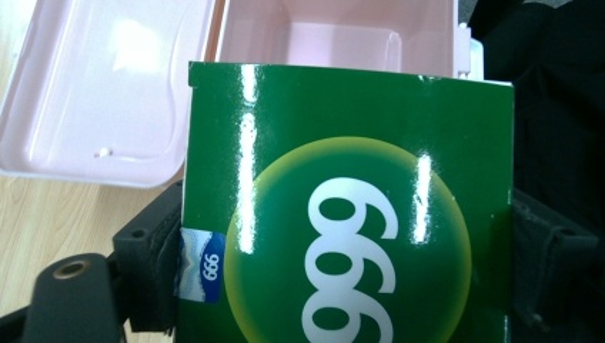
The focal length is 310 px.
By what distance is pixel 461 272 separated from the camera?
2.80 inches

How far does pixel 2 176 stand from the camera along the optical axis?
294 mm

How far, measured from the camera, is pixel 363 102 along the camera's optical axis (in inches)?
2.87

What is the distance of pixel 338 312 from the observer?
7.1 cm

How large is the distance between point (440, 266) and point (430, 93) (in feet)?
0.13

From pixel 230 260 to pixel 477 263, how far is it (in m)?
0.06

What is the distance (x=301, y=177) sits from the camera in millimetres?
72

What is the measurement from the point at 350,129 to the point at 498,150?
1.39 inches

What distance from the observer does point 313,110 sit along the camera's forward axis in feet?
0.24

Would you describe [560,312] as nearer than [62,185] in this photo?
Yes

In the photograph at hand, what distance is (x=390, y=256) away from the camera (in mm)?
71

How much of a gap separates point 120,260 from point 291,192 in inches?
1.50

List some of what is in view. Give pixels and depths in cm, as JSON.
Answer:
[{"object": "green carton", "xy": [343, 207], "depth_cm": 7.2}, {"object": "pink box", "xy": [336, 36], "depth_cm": 33.5}]

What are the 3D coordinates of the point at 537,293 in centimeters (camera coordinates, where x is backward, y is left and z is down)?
(-6.5, -5.0, 2.6)

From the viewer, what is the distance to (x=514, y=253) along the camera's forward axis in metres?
0.07

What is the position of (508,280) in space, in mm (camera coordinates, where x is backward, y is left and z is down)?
(-71, -48, 25)

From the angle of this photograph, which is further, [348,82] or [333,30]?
[333,30]
